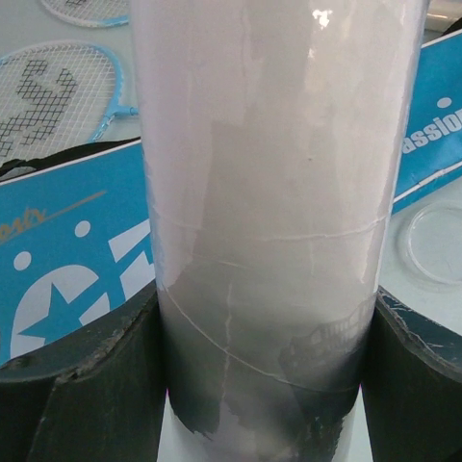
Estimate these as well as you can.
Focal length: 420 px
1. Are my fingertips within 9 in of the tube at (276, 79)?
yes
